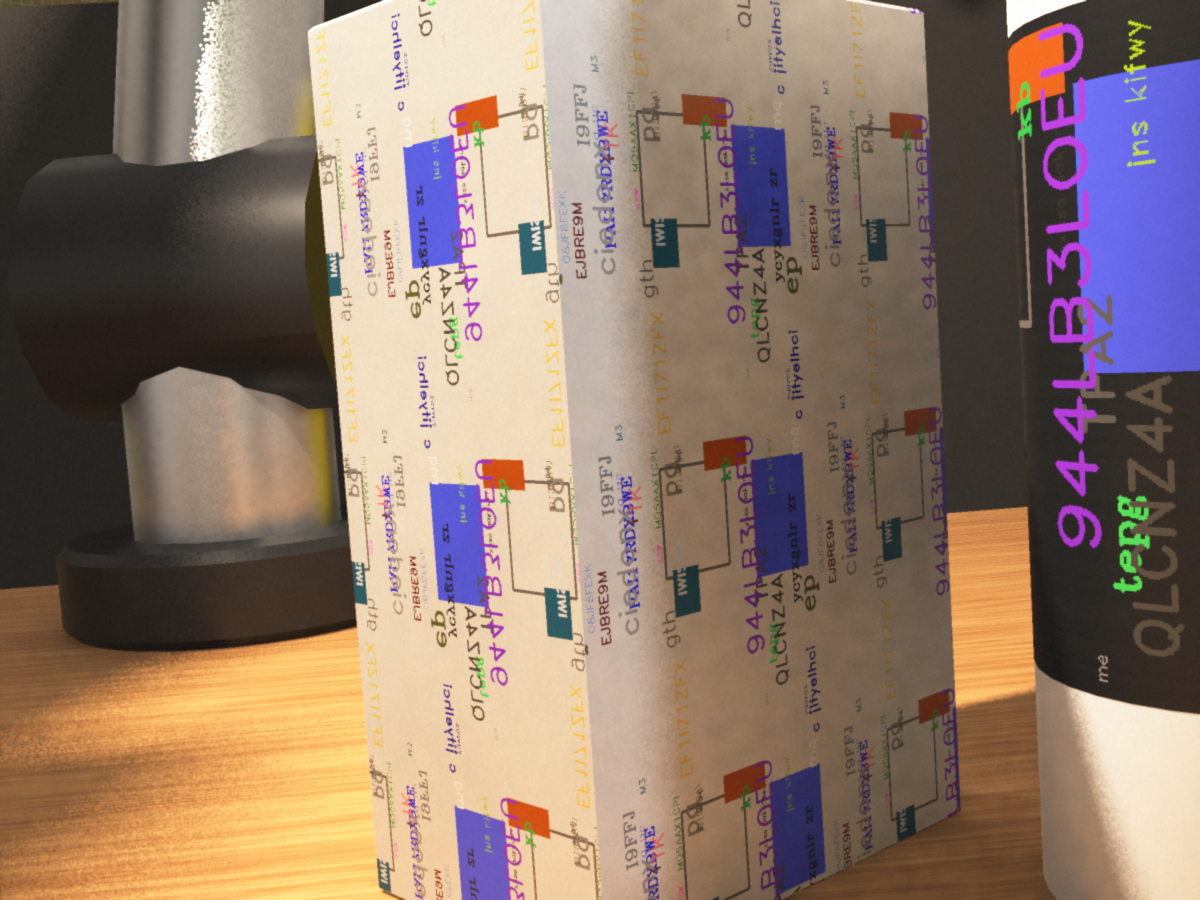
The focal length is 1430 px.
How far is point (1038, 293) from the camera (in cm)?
23.8
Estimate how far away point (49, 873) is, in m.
0.297
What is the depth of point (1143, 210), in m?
0.216
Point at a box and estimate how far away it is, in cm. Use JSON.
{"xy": [639, 440], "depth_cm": 23.0}
